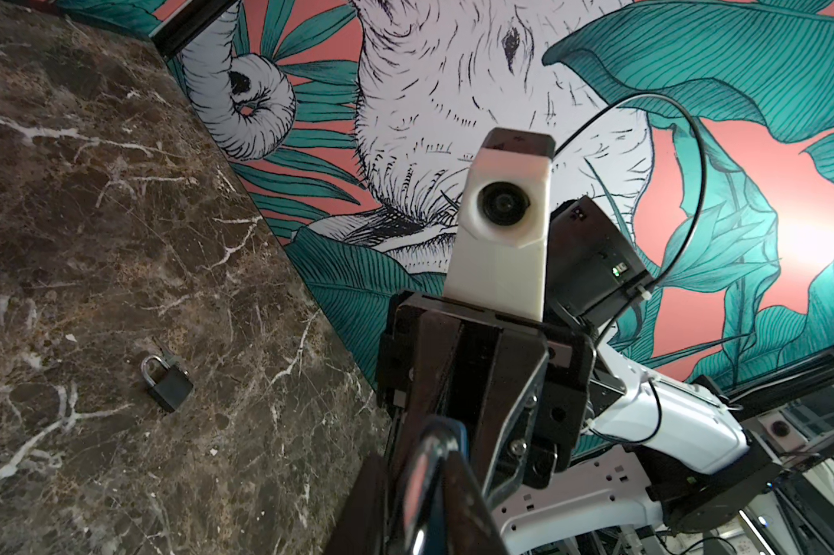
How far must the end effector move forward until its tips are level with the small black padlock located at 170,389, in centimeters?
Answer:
21.2
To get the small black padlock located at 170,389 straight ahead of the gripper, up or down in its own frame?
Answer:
down
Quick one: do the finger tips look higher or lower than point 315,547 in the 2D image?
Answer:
higher
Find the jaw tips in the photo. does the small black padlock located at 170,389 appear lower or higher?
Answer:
higher
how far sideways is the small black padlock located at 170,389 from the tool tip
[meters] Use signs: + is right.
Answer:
-0.215
